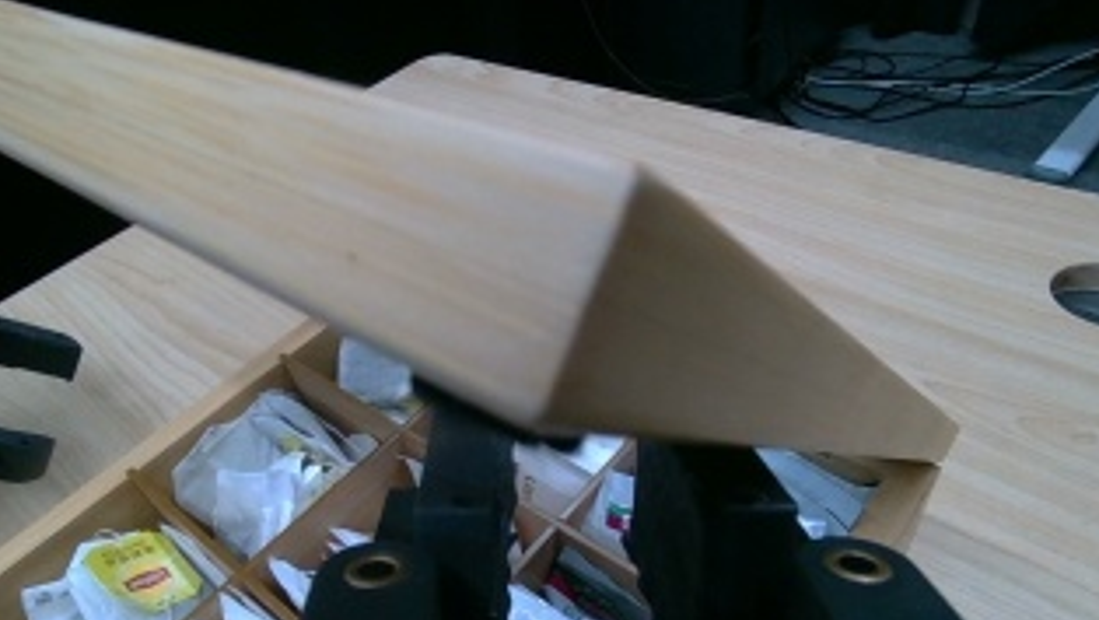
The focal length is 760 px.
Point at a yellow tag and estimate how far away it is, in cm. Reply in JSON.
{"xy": [138, 565], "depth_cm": 25.1}
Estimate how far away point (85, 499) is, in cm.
26.0
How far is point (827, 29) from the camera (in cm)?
195.8
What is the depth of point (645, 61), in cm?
175.3
